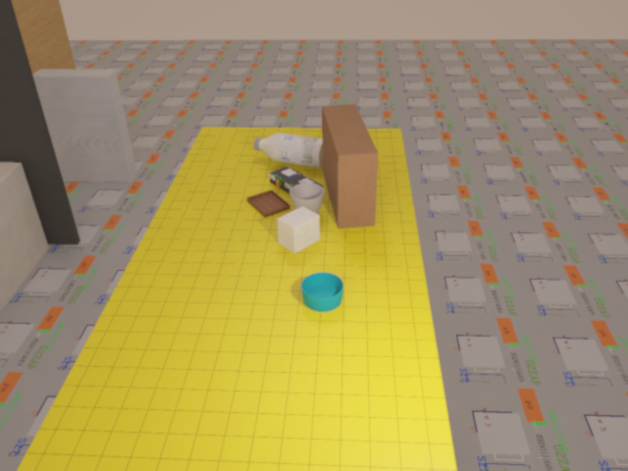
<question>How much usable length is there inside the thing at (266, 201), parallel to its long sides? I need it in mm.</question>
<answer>78</answer>
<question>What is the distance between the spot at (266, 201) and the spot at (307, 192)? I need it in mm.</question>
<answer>97</answer>
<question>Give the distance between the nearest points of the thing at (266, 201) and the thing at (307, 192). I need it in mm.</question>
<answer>14</answer>
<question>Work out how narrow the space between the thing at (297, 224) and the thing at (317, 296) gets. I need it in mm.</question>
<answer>110</answer>
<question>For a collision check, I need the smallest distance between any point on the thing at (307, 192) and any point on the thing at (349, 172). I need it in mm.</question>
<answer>19</answer>
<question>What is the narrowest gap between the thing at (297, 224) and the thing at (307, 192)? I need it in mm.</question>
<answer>33</answer>
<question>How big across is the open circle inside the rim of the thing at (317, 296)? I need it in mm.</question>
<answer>69</answer>
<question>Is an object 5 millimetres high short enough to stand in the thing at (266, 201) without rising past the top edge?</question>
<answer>yep</answer>
